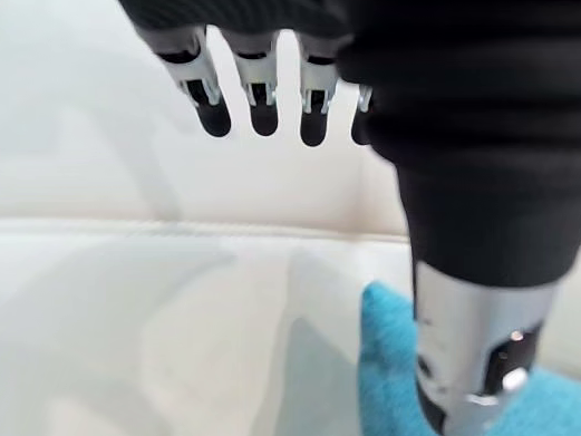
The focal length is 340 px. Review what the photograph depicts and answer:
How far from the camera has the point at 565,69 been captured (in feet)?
0.123

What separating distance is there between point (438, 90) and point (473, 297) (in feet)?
0.115

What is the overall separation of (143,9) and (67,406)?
6.92 inches

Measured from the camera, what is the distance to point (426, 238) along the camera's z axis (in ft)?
0.192

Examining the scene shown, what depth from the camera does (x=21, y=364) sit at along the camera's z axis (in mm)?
166

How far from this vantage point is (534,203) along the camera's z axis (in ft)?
0.151

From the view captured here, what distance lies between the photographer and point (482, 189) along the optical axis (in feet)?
0.153

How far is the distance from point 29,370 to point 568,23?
22.1cm

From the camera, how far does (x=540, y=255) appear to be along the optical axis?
51 millimetres

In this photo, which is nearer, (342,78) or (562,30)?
(562,30)

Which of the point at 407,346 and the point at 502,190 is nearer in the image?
the point at 502,190

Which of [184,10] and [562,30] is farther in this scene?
[184,10]

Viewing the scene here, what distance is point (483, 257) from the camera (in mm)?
53

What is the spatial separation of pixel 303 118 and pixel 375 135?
135mm

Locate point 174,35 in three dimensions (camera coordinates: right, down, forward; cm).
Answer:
(-3.1, -5.0, 9.3)

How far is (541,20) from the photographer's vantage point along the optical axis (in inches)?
1.46

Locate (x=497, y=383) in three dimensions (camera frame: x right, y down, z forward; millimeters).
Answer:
(42, 34, 67)

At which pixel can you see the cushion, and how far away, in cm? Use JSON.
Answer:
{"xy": [386, 381], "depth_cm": 18.5}
